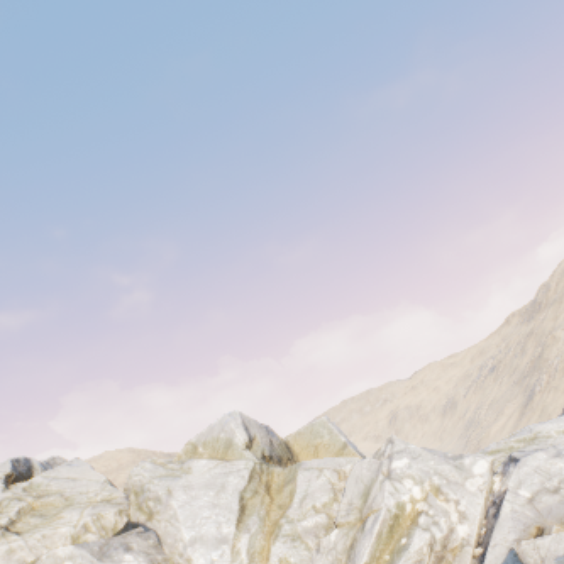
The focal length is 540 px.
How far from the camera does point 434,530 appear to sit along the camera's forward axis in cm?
1769

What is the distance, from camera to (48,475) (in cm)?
3083

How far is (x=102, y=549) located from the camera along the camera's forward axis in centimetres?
2348

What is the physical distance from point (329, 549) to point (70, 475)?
17.1 metres

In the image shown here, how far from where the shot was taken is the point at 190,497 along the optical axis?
24756 millimetres

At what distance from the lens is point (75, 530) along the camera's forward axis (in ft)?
84.2

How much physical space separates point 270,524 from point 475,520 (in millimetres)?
10276

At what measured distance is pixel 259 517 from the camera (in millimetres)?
24003

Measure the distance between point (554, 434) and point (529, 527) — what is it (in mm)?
10218

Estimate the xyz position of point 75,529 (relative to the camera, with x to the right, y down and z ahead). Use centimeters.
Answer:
(-985, 1206, 2568)

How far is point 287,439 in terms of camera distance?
1268 inches

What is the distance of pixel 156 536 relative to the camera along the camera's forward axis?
958 inches

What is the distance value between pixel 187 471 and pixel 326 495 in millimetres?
7022

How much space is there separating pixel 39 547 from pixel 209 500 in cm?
816

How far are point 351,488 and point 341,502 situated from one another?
735mm

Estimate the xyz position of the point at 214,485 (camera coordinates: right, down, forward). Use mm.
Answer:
(-3211, 9928, 25312)

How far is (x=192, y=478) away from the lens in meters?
25.7

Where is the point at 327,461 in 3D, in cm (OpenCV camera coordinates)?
(232, 911, 2589)
